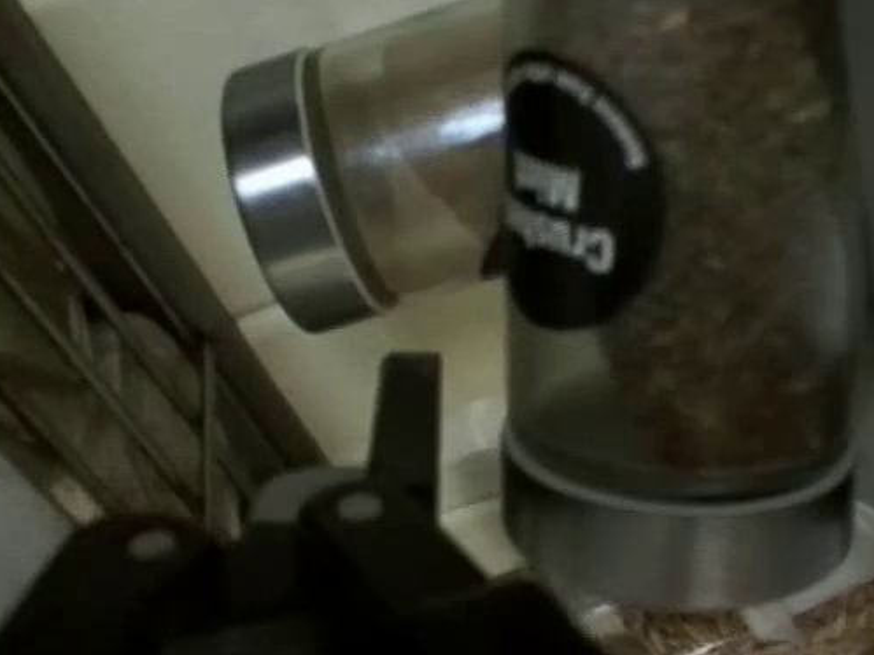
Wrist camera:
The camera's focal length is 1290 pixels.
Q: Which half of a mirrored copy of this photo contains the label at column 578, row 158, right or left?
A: Left
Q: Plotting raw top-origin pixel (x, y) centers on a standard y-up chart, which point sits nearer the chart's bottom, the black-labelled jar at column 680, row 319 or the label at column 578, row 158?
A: The label
